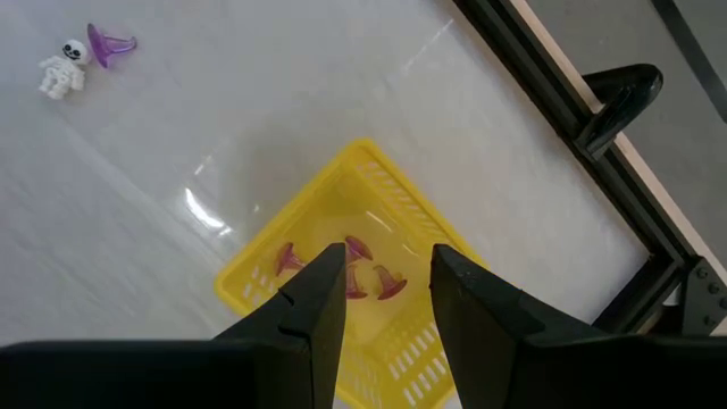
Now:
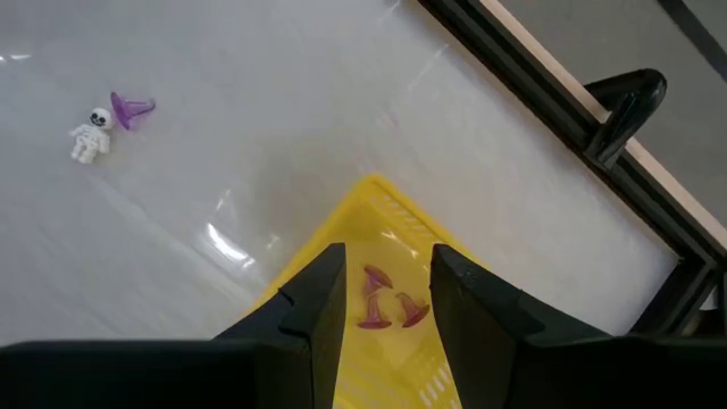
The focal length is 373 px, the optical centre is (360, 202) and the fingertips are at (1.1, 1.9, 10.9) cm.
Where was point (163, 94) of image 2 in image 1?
[146, 35]
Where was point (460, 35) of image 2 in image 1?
[468, 12]
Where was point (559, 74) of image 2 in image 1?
[561, 62]
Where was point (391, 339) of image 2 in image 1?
[365, 310]
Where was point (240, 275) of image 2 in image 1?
[216, 243]
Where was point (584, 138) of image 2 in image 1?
[576, 127]
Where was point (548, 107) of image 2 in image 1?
[545, 93]
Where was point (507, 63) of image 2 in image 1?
[512, 44]
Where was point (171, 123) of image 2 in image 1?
[153, 66]
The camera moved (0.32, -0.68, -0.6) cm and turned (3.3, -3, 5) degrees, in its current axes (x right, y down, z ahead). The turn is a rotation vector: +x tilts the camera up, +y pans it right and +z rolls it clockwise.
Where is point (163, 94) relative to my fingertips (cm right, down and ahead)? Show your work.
Same point in image 1: (146, 35)
Lens distortion: small, but there's too little parallax to triangulate reliably
Depth by eye ≈ 23.4 cm
Right of the camera = (x - centre x) * depth / focal length = (163 - 360) * 23.4 / 373 = -12.4 cm
Down from the camera = (y - centre y) * depth / focal length = (94 - 202) * 23.4 / 373 = -6.8 cm
Offset = (right, down, depth) - fingertips = (-12.4, -6.8, 23.4) - (1.1, 1.9, 10.9) = (-13.5, -8.7, 12.5) cm
Between the fingers? no
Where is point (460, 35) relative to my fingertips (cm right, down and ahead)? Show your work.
Same point in image 1: (468, 12)
Lens distortion: small, but there's too little parallax to triangulate reliably
Depth by eye ≈ 26.1 cm
Right of the camera ≈ 7.1 cm
Down from the camera ≈ -11.8 cm
Offset = (right, down, depth) - fingertips = (7.1, -11.8, 26.1) - (1.1, 1.9, 10.9) = (6.0, -13.7, 15.2) cm
Between the fingers? no
